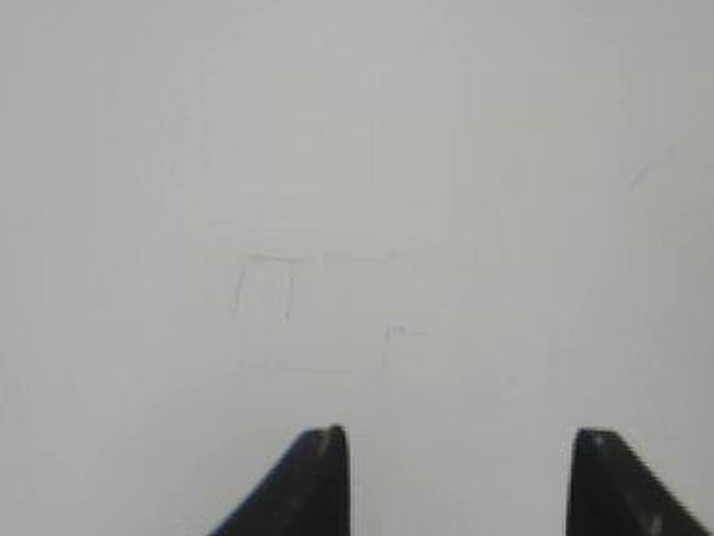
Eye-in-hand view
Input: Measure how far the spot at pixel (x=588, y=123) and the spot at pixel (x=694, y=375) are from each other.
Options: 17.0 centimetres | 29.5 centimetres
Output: 17.0 centimetres
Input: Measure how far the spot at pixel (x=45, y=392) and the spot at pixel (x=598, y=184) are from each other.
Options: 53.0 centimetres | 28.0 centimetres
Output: 28.0 centimetres
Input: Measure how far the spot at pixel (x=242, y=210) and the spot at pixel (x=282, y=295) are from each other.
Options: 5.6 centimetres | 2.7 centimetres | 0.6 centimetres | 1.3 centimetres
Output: 5.6 centimetres
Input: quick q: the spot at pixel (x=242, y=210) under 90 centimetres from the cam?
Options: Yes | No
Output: Yes
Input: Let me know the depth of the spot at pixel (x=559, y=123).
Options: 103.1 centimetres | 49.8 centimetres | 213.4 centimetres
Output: 49.8 centimetres
